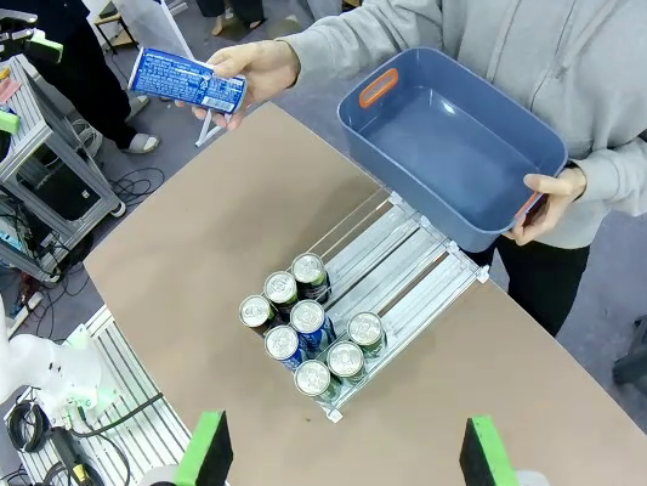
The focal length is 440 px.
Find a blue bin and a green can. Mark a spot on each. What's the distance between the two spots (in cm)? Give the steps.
Blue bin: pixel (446, 140), depth ~ 62.1 cm
Green can: pixel (344, 357), depth ~ 61.3 cm
Offset in the image plane ~ 36.0 cm
Depth offset = 62.1 - 61.3 = 0.8 cm
Total distance = sqrt(offset in the image plane**2 + depth offset**2) = sqrt(36.0**2 + 0.8**2) = 36.0 cm
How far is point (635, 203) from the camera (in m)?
0.534
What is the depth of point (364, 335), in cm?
62.2
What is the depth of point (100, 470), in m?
0.885
